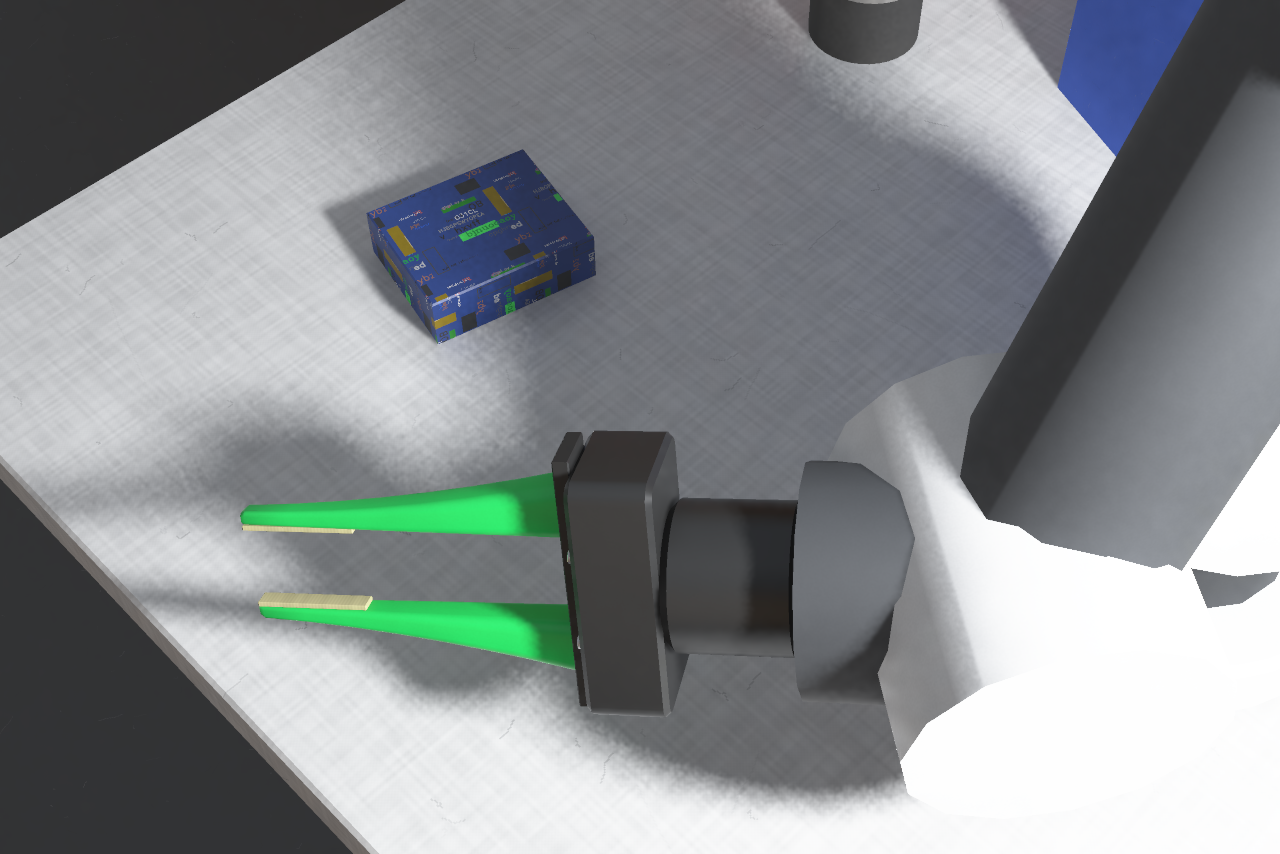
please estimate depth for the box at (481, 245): 31.6 inches.
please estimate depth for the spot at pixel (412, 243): 31.6 inches.
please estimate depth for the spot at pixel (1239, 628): 26.0 inches.
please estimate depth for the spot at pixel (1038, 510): 20.3 inches.
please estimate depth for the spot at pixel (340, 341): 31.6 inches.
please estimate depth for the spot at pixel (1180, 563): 20.8 inches.
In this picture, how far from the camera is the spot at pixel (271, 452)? 30.1 inches.
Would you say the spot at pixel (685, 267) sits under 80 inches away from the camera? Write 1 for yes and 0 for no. 1
